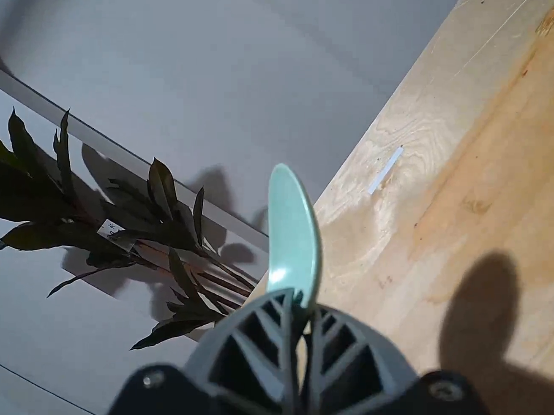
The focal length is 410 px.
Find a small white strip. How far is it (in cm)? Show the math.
Location: (397, 155)
Edge pixels: (368, 194), (402, 146)
Size in pixels = √((402 - 368)² + (194 - 146)²) = 59 px
Real size ≈ 4.6 cm
Depth = focal length · real size / size in pixels = 410 · 4.6 / 59 = 32.0 cm
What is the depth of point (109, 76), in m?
1.579
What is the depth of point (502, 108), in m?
0.197
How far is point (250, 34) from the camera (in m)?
1.593
